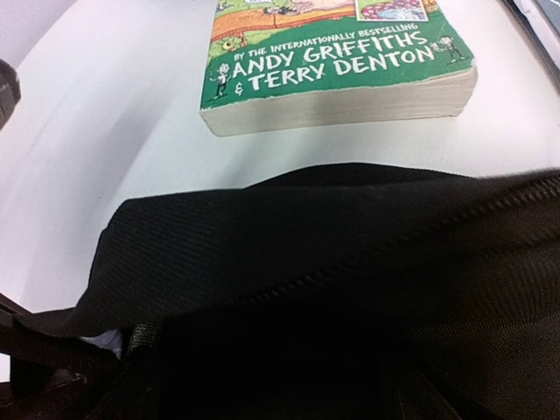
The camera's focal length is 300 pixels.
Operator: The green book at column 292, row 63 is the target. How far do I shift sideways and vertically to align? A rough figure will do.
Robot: 1 cm to the right and 9 cm up.
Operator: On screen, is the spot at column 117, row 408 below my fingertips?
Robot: Yes.
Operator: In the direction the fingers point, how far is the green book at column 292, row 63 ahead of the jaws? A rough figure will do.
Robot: 8 cm.
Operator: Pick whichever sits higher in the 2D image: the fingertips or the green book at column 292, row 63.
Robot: The green book at column 292, row 63.
